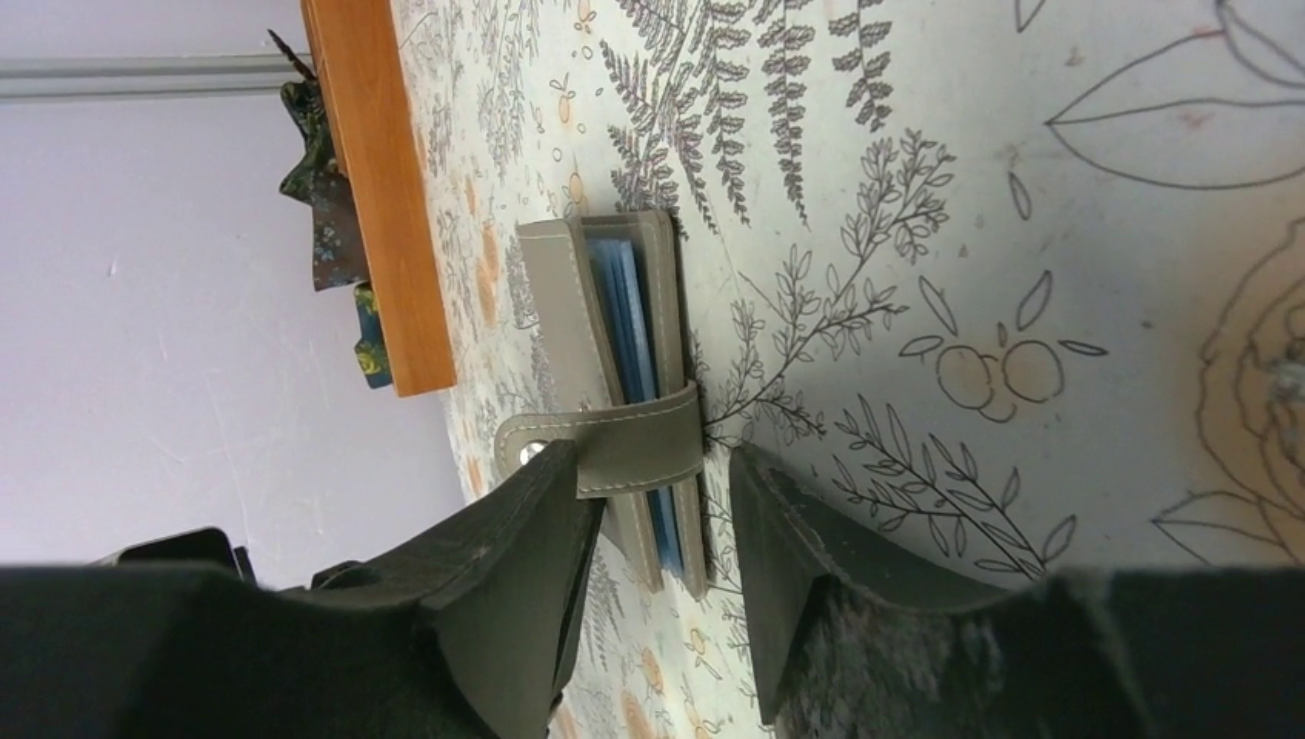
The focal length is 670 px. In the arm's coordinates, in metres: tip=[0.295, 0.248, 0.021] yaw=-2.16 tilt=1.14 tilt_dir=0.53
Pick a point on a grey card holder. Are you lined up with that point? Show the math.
Grey card holder: at (636, 438)
Going straight down, the gripper lands at: (728, 437)
Offset right in the image: about -0.011 m
Offset up in the image: about 0.000 m
Image right, in the arm's axes = (cos(yaw), sin(yaw)) = (cos(-2.16), sin(-2.16)) = (-0.556, -0.831)
Image up, in the arm's axes = (-sin(yaw), cos(yaw)) = (0.831, -0.556)
Move = offset right * image right + offset up * image up = -0.011 * (-0.556, -0.831) + 0.000 * (0.831, -0.556) = (0.006, 0.009) m
Target = tip + move = (0.295, 0.248) + (0.006, 0.009) = (0.301, 0.257) m
Length of the move = sqrt(0.006^2 + 0.009^2) = 0.011 m
Lined up (within 0.02 m)? 0.011 < 0.02, so yes
